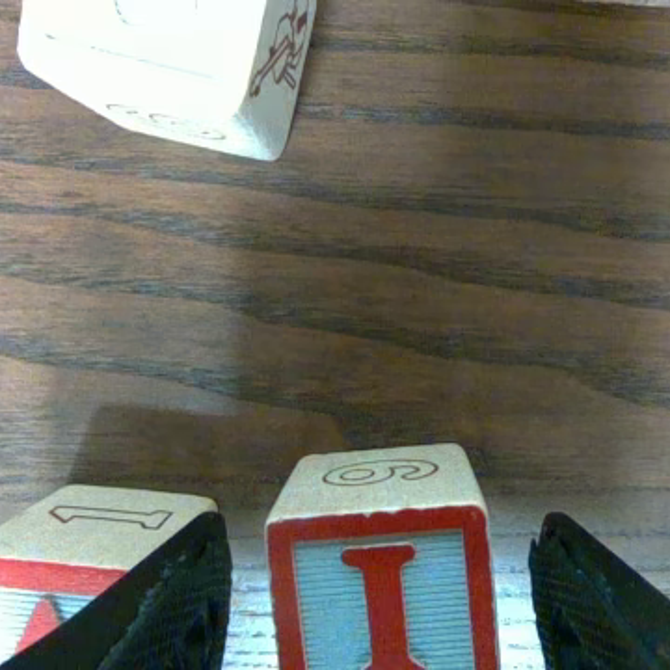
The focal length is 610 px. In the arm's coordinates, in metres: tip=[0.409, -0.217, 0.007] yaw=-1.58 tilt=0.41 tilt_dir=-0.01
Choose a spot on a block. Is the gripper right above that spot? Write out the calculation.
Block: pixel (378, 518)
Where the gripper would land: (370, 549)
Error right in the picture ≈ 0.001 m
Error up in the picture ≈ 0.011 m
Picture right, in the arm's axes = (cos(yaw), sin(yaw)) = (cos(-1.58), sin(-1.58)) = (-0.009, -1.000)
Picture up, in the arm's axes = (-sin(yaw), cos(yaw)) = (1.000, -0.009)
Move = error right × picture right + error up × picture up = 0.001 × (-0.009, -1.000) + 0.011 × (1.000, -0.009) = (0.011, -0.001) m
New position = tip + move = (0.409, -0.217) + (0.011, -0.001) = (0.420, -0.218) m
Distance to move = √(0.011² + (-0.001)²) = 0.011 m
Lined up (within 0.02 m)? 0.011 < 0.02, so yes
